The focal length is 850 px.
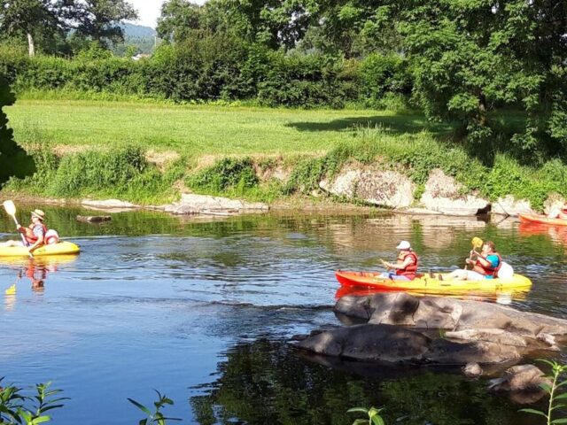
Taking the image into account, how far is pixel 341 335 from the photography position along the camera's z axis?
11.4 meters

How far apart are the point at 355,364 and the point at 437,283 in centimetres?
469

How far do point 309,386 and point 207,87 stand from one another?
3157cm

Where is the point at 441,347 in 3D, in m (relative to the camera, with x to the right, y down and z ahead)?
(2.08, 1.77, 11.09)

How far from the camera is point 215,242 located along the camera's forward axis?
1988cm

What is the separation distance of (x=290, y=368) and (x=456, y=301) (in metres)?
3.66

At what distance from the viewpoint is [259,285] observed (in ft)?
50.4

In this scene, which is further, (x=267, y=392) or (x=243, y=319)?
(x=243, y=319)

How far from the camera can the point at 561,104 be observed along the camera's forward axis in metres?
24.0

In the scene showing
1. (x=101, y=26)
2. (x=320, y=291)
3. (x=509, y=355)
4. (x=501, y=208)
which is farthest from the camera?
(x=101, y=26)

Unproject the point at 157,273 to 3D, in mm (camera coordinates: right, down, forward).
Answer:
(-2465, 1185, 16500)

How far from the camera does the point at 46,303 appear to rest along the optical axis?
13.9 m

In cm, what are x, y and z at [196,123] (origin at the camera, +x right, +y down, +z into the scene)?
(-342, -349, 3309)

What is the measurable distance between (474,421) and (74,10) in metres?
63.4

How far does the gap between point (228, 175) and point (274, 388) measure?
1671cm

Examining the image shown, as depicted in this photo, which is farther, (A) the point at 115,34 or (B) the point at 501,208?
(A) the point at 115,34

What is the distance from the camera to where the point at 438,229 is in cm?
2212

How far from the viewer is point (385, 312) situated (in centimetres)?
1277

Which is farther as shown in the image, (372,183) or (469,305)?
(372,183)

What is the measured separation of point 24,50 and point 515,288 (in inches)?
1395

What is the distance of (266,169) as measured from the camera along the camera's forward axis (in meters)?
26.5

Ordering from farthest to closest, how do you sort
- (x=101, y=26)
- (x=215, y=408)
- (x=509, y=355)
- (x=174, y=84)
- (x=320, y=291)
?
(x=101, y=26)
(x=174, y=84)
(x=320, y=291)
(x=509, y=355)
(x=215, y=408)

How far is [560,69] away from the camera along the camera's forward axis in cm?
2456
